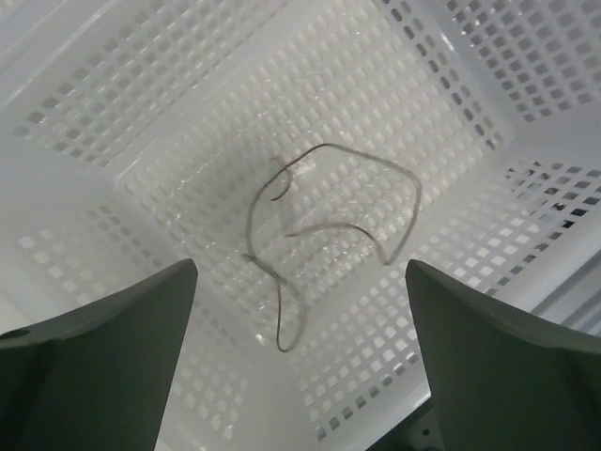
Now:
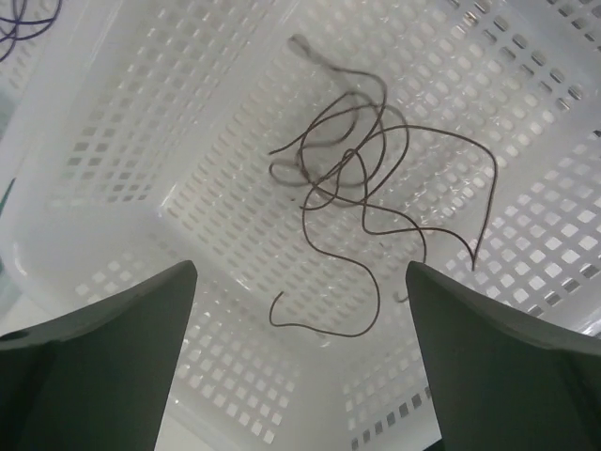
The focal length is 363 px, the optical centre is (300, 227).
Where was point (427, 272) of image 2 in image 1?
on the gripper
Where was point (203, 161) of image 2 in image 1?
[172, 142]
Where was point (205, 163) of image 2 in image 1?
[173, 145]
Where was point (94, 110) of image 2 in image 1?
[100, 42]
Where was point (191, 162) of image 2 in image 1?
[158, 141]
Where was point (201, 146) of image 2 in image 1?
[174, 127]
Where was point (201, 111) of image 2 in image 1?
[185, 90]
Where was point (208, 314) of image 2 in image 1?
hidden
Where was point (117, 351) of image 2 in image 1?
on the gripper
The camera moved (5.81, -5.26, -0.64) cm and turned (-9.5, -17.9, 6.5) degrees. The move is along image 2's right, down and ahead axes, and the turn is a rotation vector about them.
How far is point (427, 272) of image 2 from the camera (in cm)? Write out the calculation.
In image 1: it moves with the camera, so can't triangulate
Depth ≈ 12.7 cm
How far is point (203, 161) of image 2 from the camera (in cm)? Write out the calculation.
In image 1: (172, 142)
Lens distortion: small
With the camera's turn undone = (172, 142) rotated by (9.5, 17.9, -6.5) degrees = (275, 92)
Disparity in x = 275 - 203 = 72 px
Pixels from centre = 275 - 300 = -25 px
Depth = (focal length · move right - pixels from centre · move ahead) / disparity = (363 · 5.81 - (-25) · (-0.64)) / 72 = (2109.03 - 16) / 72 = 2093.03 / 72 = 29.1 cm
